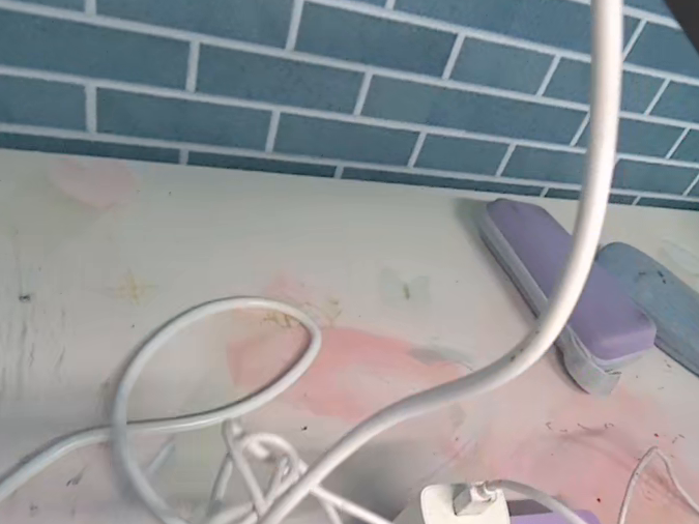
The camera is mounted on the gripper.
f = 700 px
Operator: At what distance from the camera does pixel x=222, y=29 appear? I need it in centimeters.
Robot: Maybe 51.2 centimeters.
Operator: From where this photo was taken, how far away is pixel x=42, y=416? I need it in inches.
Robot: The camera is 15.5 inches from pixel x=42, y=416.
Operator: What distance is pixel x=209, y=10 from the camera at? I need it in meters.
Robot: About 0.501 meters.
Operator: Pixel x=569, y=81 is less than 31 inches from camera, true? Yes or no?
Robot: Yes
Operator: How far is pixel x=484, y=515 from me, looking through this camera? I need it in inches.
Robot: 12.4 inches.
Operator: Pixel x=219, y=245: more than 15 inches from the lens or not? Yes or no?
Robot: Yes
